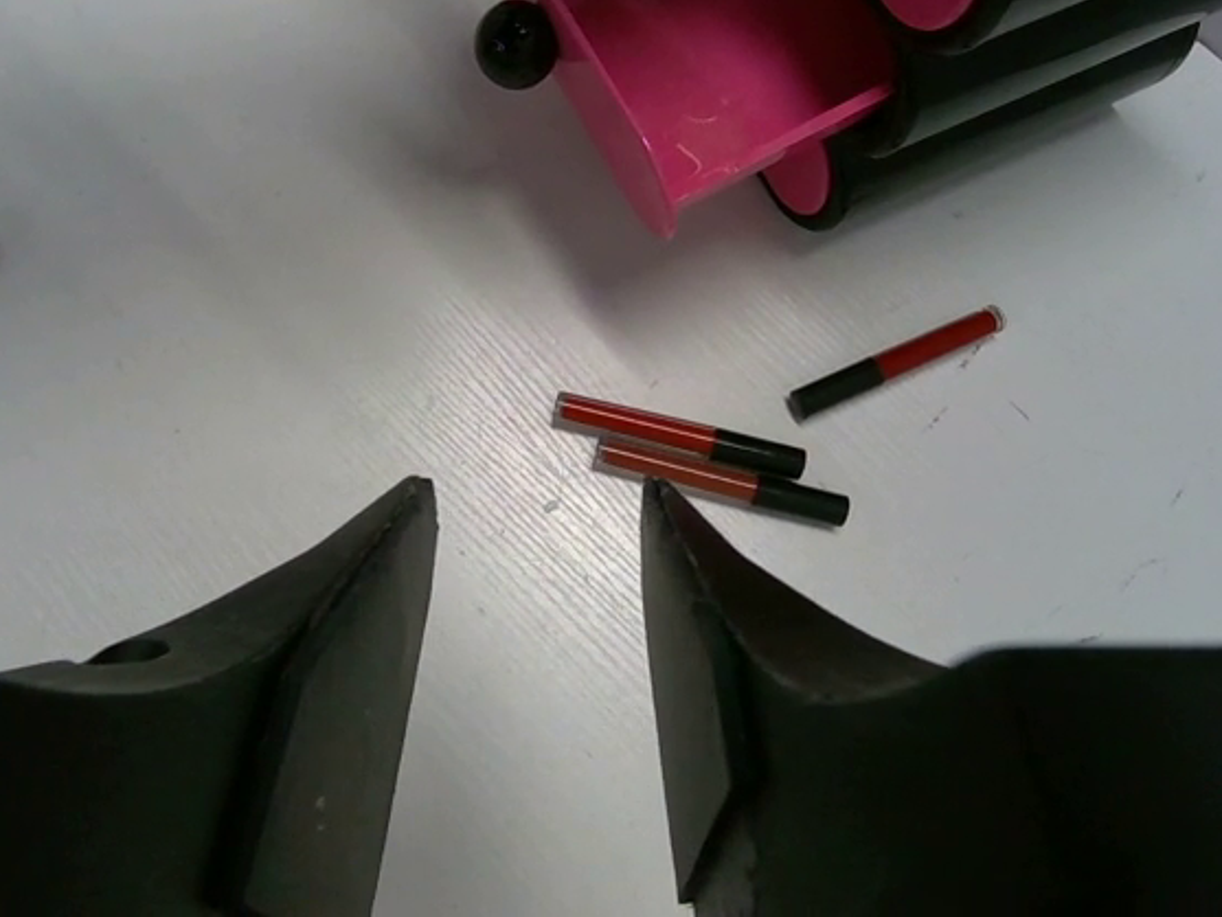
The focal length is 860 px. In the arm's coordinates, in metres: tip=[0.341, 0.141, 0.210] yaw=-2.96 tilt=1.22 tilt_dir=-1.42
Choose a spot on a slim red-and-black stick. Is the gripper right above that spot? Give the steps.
Slim red-and-black stick: at (970, 330)
Where the gripper would land: (507, 609)
Gap right in the picture: about 0.198 m
Gap up in the picture: about 0.122 m
Picture right, in the arm's axes = (cos(yaw), sin(yaw)) = (cos(-2.96), sin(-2.96)) = (-0.984, -0.181)
Picture up, in the arm's axes = (-sin(yaw), cos(yaw)) = (0.181, -0.984)
Move = gap right * picture right + gap up * picture up = 0.198 * (-0.984, -0.181) + 0.122 * (0.181, -0.984) = (-0.173, -0.156) m
Target = tip + move = (0.341, 0.141) + (-0.173, -0.156) = (0.168, -0.015) m
Distance to move = sqrt((-0.173)^2 + (-0.156)^2) = 0.233 m
Lined up (within 0.02 m)? 0.233 >= 0.02, so no
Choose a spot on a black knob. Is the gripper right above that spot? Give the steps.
Black knob: at (516, 40)
Where the gripper would land: (507, 609)
Gap right in the picture: about -0.007 m
Gap up in the picture: about 0.185 m
Picture right, in the arm's axes = (cos(yaw), sin(yaw)) = (cos(-2.96), sin(-2.96)) = (-0.984, -0.181)
Picture up, in the arm's axes = (-sin(yaw), cos(yaw)) = (0.181, -0.984)
Move = gap right * picture right + gap up * picture up = -0.007 * (-0.984, -0.181) + 0.185 * (0.181, -0.984) = (0.040, -0.181) m
Target = tip + move = (0.341, 0.141) + (0.040, -0.181) = (0.381, -0.040) m
Distance to move = sqrt(0.040^2 + (-0.181)^2) = 0.185 m
Lined up (within 0.02 m)? 0.185 >= 0.02, so no
